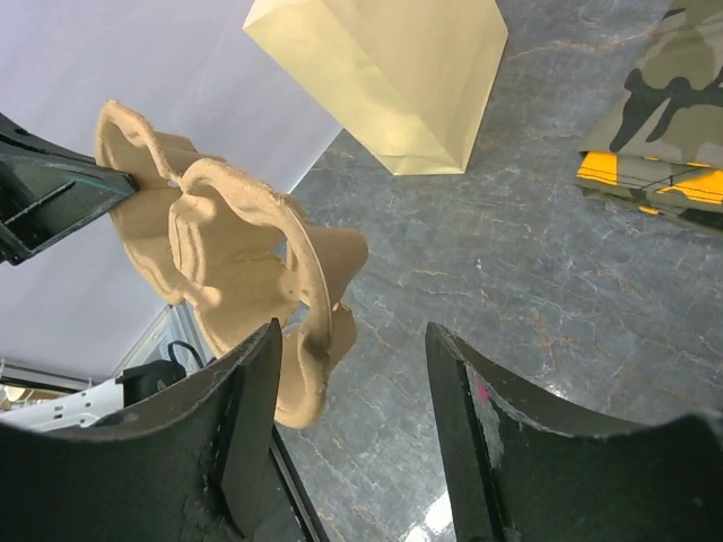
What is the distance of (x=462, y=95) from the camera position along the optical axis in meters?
0.51

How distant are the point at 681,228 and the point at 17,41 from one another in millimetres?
741

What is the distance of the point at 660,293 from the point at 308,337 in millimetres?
342

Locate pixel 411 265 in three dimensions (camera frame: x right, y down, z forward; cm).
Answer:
(6.3, -0.7, 53.0)

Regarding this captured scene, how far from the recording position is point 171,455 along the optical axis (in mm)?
61

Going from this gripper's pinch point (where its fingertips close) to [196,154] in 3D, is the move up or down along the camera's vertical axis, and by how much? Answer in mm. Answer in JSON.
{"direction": "up", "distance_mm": 78}

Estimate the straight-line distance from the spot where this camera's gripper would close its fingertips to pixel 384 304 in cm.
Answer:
38.4

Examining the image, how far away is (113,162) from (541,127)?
43.5 cm

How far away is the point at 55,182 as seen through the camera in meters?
0.26

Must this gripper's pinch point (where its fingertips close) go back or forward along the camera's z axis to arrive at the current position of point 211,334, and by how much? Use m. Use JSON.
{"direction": "forward", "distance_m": 0.070}

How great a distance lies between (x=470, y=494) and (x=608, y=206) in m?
0.41

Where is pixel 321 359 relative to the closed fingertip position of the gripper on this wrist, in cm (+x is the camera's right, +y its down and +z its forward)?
(-1.1, 1.0, 0.6)

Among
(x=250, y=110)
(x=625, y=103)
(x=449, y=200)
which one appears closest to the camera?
(x=625, y=103)

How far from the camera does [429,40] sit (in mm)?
450

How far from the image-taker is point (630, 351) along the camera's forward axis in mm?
361

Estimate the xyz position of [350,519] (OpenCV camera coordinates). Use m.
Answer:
(-0.009, 0.254, 0.450)

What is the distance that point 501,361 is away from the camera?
1.383 feet

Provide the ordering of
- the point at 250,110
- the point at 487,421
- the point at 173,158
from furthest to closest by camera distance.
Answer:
the point at 250,110 > the point at 173,158 > the point at 487,421

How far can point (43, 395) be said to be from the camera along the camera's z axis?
76.4cm

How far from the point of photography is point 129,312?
0.81m

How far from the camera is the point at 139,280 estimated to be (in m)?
0.78

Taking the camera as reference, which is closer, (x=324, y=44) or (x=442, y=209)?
(x=324, y=44)

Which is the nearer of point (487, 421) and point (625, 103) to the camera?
point (487, 421)

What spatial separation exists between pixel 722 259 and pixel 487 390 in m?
0.37

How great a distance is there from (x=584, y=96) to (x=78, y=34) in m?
0.61

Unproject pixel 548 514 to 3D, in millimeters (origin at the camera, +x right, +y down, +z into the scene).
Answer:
(26, 33, 60)
